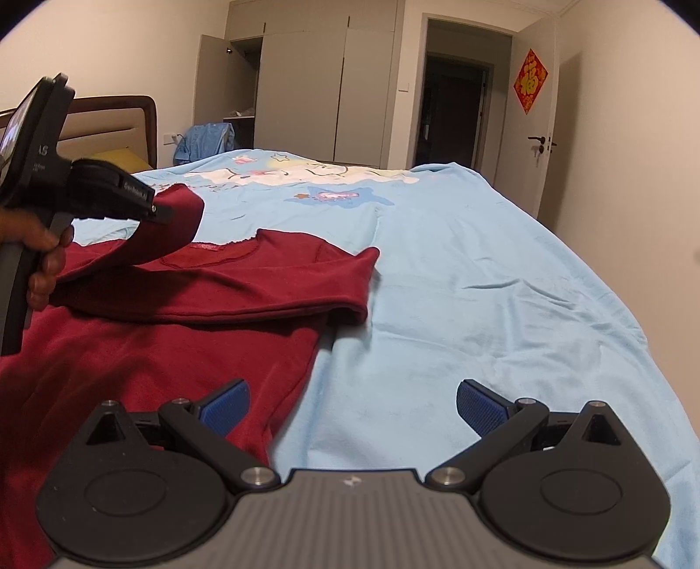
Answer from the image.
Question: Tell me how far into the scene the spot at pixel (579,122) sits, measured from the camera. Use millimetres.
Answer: 1637

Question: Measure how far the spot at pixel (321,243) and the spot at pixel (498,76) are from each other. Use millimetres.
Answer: 4048

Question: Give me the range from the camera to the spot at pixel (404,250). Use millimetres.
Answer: 501

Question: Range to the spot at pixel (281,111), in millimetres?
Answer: 2564

